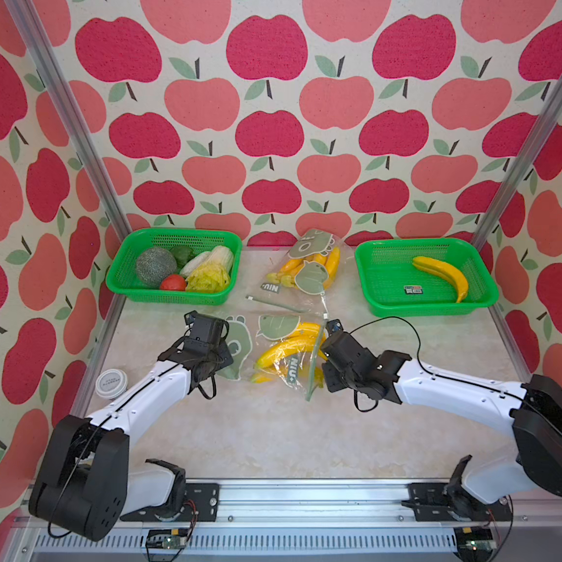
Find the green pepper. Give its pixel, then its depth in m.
(182, 254), 1.150 m
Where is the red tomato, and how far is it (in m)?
(174, 282), 1.058 m
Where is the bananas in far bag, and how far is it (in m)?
(286, 275), 1.089 m
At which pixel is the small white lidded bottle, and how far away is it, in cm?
(108, 382), 85.9 cm
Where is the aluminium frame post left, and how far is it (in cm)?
(84, 135), 94.2 cm
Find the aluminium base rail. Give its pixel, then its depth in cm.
(558, 527), 78.7 cm
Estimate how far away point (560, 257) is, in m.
0.882
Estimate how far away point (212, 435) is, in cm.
84.8
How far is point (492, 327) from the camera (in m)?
1.036
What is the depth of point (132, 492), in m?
0.527
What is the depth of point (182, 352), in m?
0.653
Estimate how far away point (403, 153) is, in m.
1.016
